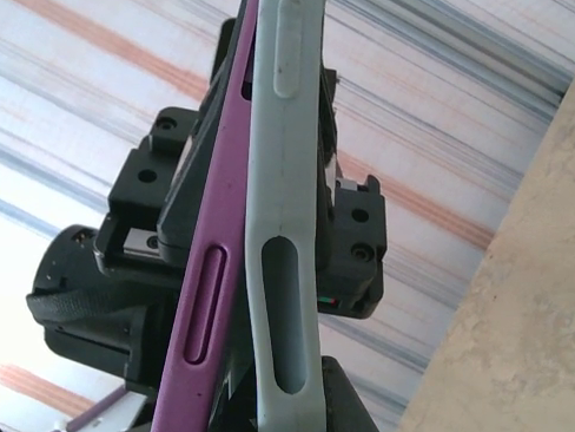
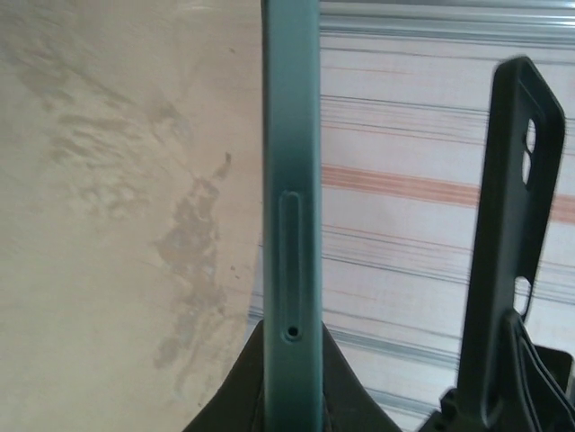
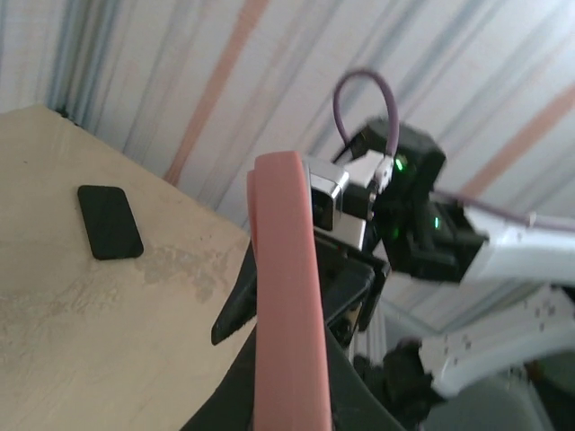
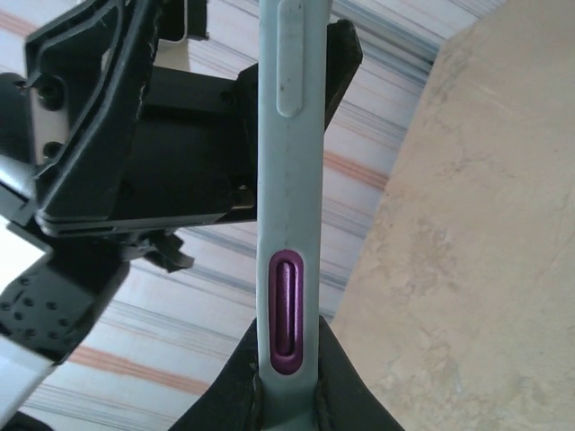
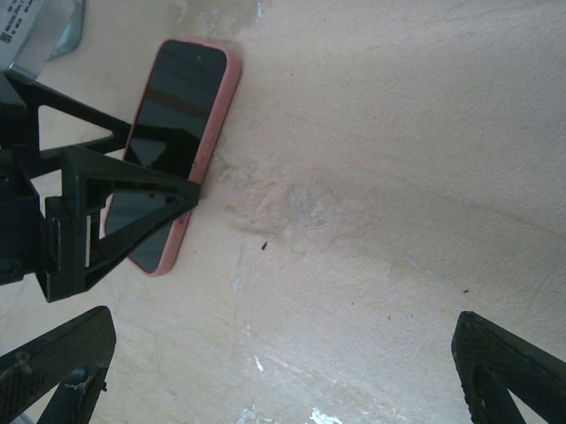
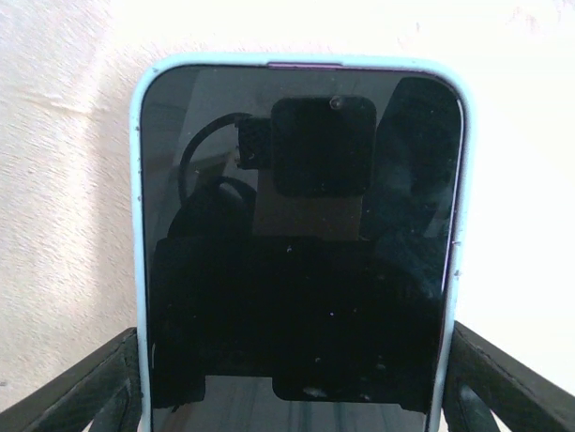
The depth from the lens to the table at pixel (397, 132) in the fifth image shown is 6 inches.
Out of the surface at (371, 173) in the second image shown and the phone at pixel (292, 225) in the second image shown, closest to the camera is the phone at pixel (292, 225) in the second image shown.
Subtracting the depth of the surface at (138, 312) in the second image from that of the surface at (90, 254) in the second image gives -2 inches.
